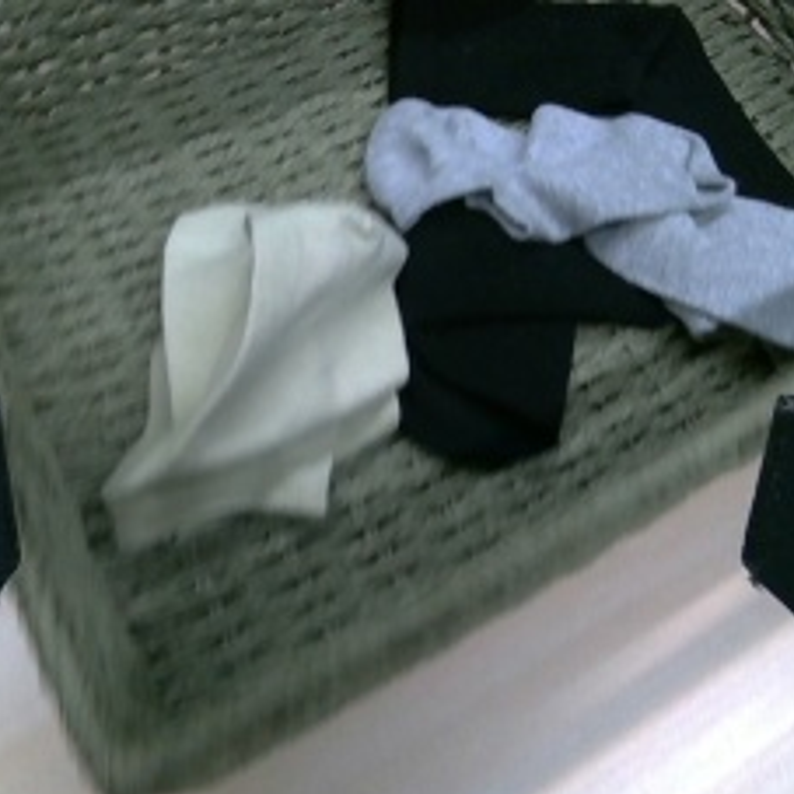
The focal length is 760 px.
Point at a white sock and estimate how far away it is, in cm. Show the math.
Location: (278, 358)
Endpoints: (250, 209), (259, 510)
Size in pixels = √((259 − 250)² + (510 − 209)²) = 301 px
Actual size ≈ 10.5 cm
Distance from the camera = focal length × actual size ÷ size in pixels = 760 × 10.5 ÷ 301 = 26.5 cm
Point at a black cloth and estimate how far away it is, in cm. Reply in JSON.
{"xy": [498, 295], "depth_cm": 27.7}
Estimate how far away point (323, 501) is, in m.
0.246
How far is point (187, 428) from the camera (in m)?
0.237
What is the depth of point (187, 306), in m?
0.252
